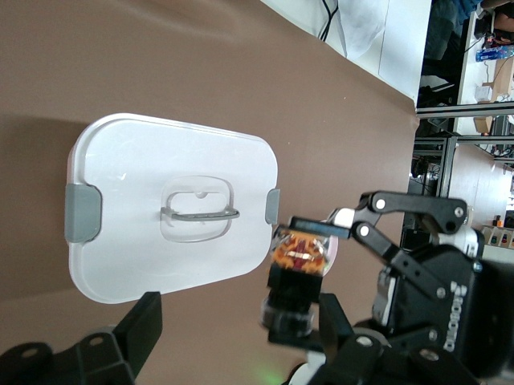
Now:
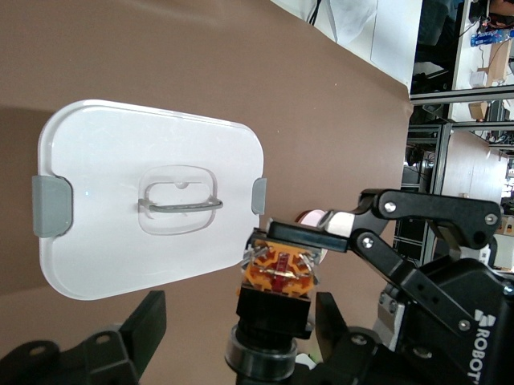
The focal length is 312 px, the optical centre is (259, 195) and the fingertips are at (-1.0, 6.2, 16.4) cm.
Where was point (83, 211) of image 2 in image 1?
[110, 218]
